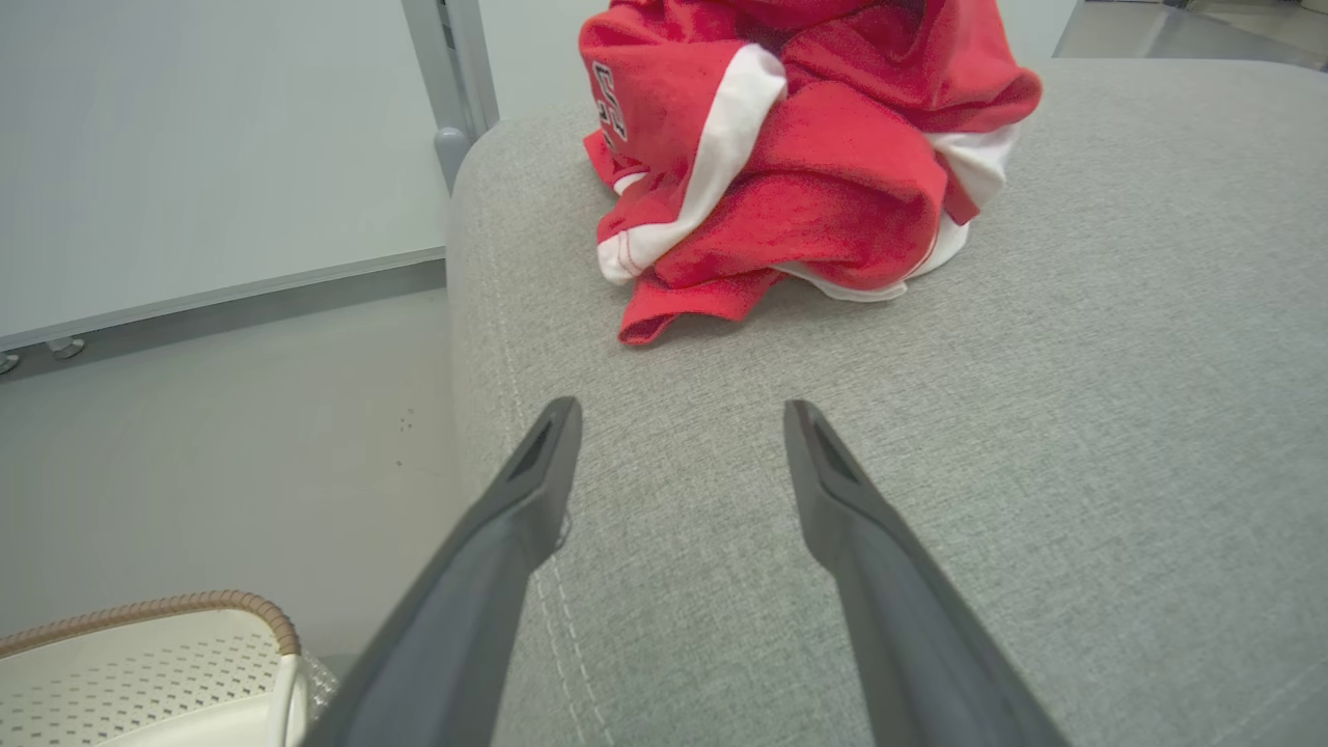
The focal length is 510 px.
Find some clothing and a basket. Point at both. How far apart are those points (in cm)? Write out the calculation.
Clothing: pixel (821, 157), depth ≈ 16.4 cm
Basket: pixel (157, 607), depth ≈ 31.2 cm
Offset across the image ≈ 43.6 cm
Depth offset = 31.2 − 16.4 = 14.8 cm
Total distance = √(offset across the image² + depth offset²) = √(43.6² + 14.8²) = 46.0 cm
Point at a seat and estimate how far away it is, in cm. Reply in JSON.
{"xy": [1038, 416], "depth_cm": 17.1}
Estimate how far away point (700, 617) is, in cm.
14.5
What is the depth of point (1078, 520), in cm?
14.9
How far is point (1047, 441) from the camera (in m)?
0.17
